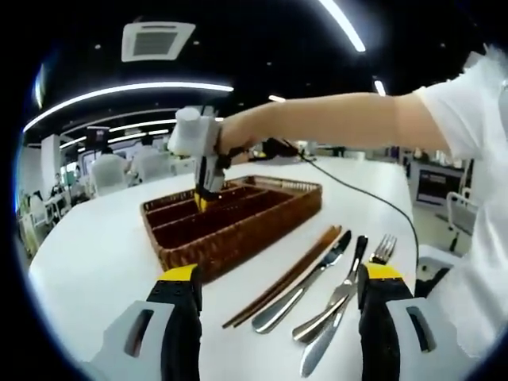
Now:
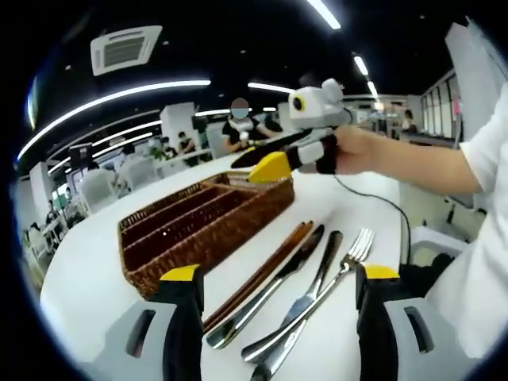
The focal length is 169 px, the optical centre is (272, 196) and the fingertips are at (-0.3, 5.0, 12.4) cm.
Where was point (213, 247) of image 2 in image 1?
[252, 237]
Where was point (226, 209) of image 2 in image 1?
[263, 206]
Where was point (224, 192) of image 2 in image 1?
[257, 192]
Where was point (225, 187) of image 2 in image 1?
[258, 188]
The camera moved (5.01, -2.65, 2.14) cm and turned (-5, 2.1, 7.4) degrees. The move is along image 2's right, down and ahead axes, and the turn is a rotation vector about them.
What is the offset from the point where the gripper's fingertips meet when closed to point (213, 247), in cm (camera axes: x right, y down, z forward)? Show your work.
Same point in image 1: (252, 237)
Lens distortion: too large to triangulate
Estimated depth ≈ 20.1 cm
Right of the camera ≈ -7.7 cm
Down from the camera ≈ 6.6 cm
From the fingertips = (right, down, depth) - fingertips = (-7.7, 6.6, 20.1) - (-0.3, 5.0, 12.4) = (-7.4, 1.6, 7.7) cm
Between the fingers? no
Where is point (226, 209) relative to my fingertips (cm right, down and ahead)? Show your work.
Same point in image 1: (263, 206)
Lens distortion: too large to triangulate
Estimated depth ≈ 31.5 cm
Right of the camera ≈ -8.9 cm
Down from the camera ≈ 2.5 cm
From the fingertips = (right, down, depth) - fingertips = (-8.9, 2.5, 31.5) - (-0.3, 5.0, 12.4) = (-8.6, -2.5, 19.1) cm
Between the fingers? no
